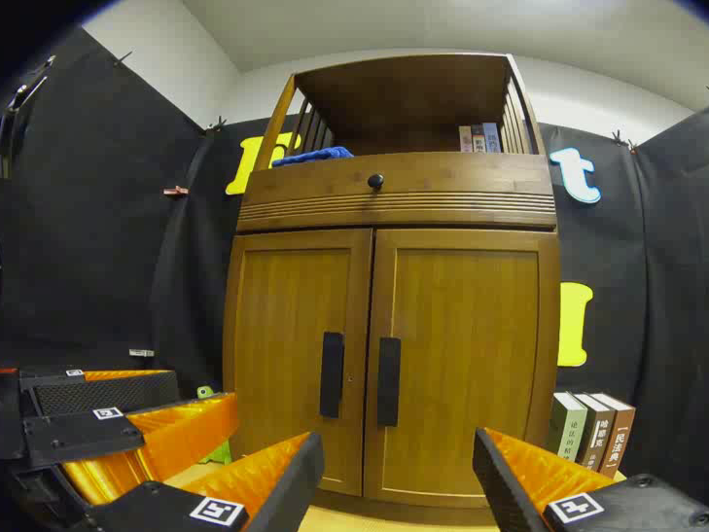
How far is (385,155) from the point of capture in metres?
0.53

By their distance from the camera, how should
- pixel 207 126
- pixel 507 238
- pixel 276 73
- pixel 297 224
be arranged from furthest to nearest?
pixel 276 73
pixel 207 126
pixel 297 224
pixel 507 238

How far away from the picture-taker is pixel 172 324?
998 millimetres

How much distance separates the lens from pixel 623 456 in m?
0.62

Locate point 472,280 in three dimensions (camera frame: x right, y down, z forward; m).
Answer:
(0.168, 0.022, 0.423)

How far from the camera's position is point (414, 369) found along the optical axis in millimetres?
420

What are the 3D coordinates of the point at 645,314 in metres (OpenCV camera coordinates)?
(1.074, 0.176, 0.772)

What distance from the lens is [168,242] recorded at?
3.401 ft

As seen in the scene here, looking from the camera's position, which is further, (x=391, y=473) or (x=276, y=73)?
(x=276, y=73)

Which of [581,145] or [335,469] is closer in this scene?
[335,469]

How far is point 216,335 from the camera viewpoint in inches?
38.60

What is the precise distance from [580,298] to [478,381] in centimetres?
78.4

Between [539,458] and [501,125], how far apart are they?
3.300 ft

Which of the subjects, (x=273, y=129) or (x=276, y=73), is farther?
(x=276, y=73)

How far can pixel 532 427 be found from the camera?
337mm

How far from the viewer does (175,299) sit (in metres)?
1.03

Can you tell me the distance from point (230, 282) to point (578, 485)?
56.8 cm

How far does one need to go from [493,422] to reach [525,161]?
478mm

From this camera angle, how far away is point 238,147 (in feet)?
3.78

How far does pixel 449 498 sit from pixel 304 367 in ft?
1.16

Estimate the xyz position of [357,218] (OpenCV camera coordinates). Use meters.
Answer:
(0.004, -0.088, 0.501)

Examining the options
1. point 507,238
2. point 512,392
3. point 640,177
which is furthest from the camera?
point 640,177

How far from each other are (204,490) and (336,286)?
1.364ft
